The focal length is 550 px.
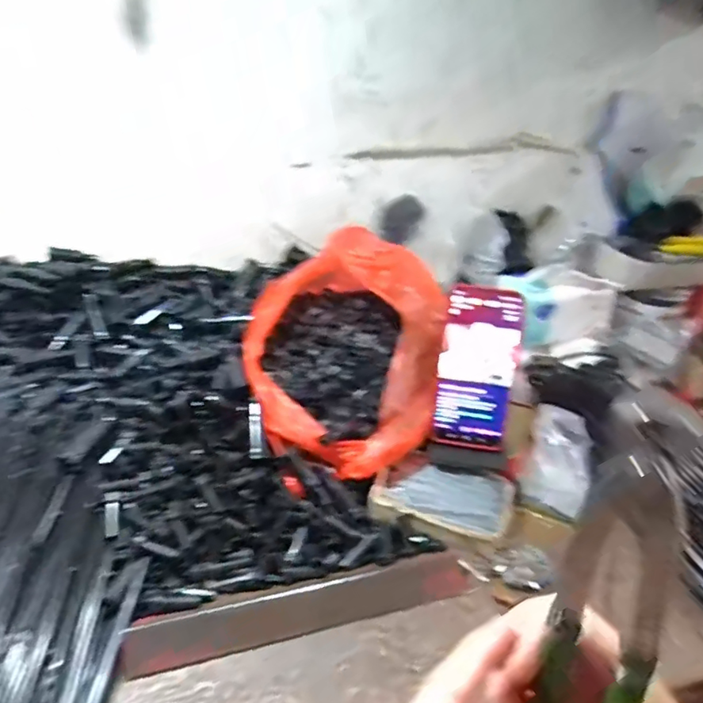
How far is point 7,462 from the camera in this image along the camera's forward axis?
50.5cm

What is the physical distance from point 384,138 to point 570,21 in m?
0.319

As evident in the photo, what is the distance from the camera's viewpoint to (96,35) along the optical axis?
2.279 feet

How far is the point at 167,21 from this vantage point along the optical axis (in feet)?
2.249

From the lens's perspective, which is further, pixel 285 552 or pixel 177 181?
pixel 177 181

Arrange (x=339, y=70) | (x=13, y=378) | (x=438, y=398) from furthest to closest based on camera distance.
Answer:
(x=339, y=70) → (x=13, y=378) → (x=438, y=398)

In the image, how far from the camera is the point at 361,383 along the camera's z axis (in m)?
0.615

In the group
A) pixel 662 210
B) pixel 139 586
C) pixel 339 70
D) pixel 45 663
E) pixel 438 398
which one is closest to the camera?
pixel 45 663

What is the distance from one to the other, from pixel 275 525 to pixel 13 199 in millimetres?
570

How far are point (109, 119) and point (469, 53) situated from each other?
508 millimetres

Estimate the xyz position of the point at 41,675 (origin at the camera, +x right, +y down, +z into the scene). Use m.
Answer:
(-0.220, 0.230, 0.391)

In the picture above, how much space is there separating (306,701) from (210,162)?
2.213 feet

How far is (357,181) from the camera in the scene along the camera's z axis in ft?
2.764

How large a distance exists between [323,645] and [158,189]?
2.091 ft

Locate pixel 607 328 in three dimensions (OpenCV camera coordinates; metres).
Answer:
(0.383, -0.034, 0.832)

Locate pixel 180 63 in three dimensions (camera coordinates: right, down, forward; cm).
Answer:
(-22.2, -37.4, 72.1)

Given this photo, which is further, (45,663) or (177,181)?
(177,181)

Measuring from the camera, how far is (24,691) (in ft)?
1.248

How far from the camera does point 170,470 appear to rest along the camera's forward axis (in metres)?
0.517

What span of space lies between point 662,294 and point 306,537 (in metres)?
0.651

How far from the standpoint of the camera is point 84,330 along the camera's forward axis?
2.360 ft

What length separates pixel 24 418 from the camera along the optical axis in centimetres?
57.9

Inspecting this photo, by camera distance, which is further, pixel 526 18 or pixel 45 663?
pixel 526 18
